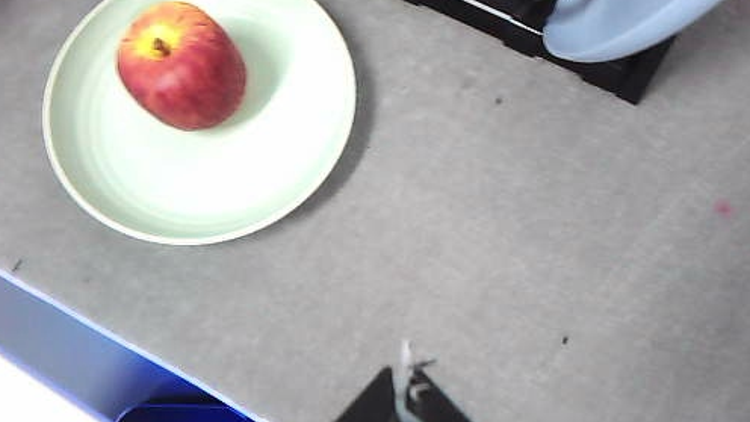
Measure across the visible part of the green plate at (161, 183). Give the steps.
Actual size ≈ 19.9 cm
Edges: (44, 104), (354, 104)
Size in the image = 354 - 44 = 310 px
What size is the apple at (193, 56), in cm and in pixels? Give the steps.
Actual size ≈ 6.5 cm
Edges: (144, 106), (221, 29)
Size in the image = √((221 - 144)² + (106 - 29)²) = 109 px
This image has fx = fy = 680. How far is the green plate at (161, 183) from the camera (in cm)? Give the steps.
Distance = focal length · actual size / size in the image = 680 · 19.9 / 310 = 43.7 cm
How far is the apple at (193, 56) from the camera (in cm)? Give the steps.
Distance = focal length · actual size / size in the image = 680 · 6.5 / 109 = 40.6 cm
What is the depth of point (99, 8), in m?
0.458
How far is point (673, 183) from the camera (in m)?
0.441
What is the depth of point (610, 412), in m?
0.404
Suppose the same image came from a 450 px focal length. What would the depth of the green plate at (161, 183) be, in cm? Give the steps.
Distance = focal length · actual size / size in the image = 450 · 19.9 / 310 = 28.9 cm
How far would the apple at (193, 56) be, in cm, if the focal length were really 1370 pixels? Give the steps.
Distance = focal length · actual size / size in the image = 1370 · 6.5 / 109 = 81.7 cm
